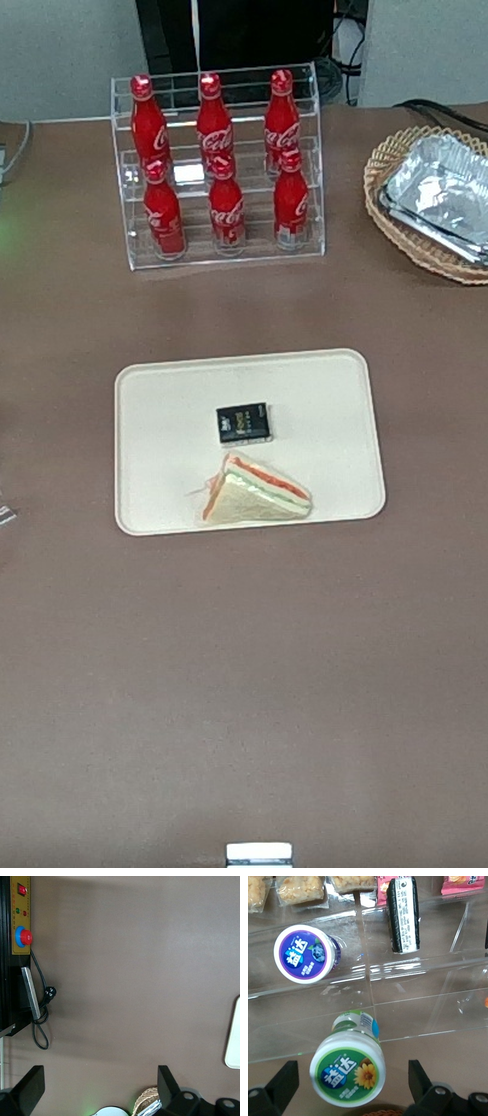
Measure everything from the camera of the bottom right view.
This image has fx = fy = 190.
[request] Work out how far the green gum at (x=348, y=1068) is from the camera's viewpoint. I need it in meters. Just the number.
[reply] 0.135
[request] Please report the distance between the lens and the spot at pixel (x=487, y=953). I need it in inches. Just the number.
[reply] 9.7
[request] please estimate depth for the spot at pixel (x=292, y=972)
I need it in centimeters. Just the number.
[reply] 18.3
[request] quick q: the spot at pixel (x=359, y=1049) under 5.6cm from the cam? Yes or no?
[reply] no
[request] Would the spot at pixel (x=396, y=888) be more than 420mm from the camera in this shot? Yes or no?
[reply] no
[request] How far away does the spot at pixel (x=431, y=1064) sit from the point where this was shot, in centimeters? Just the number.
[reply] 38.9
